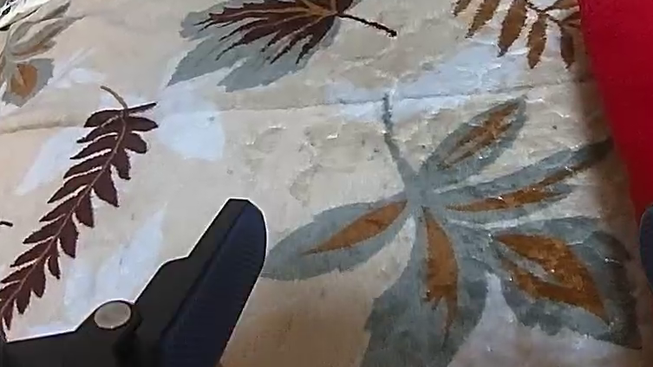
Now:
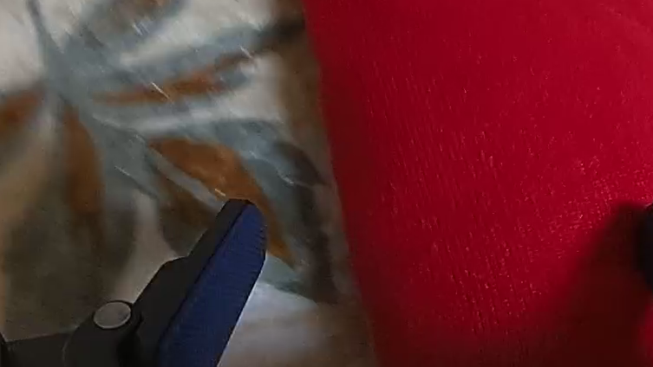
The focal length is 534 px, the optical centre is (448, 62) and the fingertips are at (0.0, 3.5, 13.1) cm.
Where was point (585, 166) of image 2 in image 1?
out of view
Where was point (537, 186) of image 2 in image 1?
out of view
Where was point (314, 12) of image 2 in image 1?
[616, 132]
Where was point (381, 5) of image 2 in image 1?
out of view
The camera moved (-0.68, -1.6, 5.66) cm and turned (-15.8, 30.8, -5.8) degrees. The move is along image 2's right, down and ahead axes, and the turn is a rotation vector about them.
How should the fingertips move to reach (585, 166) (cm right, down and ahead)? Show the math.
Same point in image 1: out of view, so can't triangulate
Estimated depth ≈ 12.4 cm
Right of the camera = (x - centre x) · depth / focal length = (585 - 448) · 12.4 / 534 = 3.2 cm
Down from the camera = (y - centre y) · depth / focal length = (166 - 62) · 12.4 / 534 = 2.4 cm
Offset = (right, down, depth) - fingertips = (3.2, 2.4, 12.4) - (0.0, 3.5, 13.1) = (3.2, -1.1, -0.7) cm
Between the fingers? maybe
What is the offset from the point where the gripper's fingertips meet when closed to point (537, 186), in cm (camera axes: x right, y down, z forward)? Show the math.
Same point in image 1: out of view, so can't triangulate
Estimated depth ≈ 11.9 cm
Right of the camera = (x - centre x) · depth / focal length = (537 - 448) · 11.9 / 534 = 2.0 cm
Down from the camera = (y - centre y) · depth / focal length = (186 - 62) · 11.9 / 534 = 2.8 cm
Offset = (right, down, depth) - fingertips = (2.0, 2.8, 11.9) - (0.0, 3.5, 13.1) = (2.0, -0.7, -1.2) cm
Between the fingers? maybe
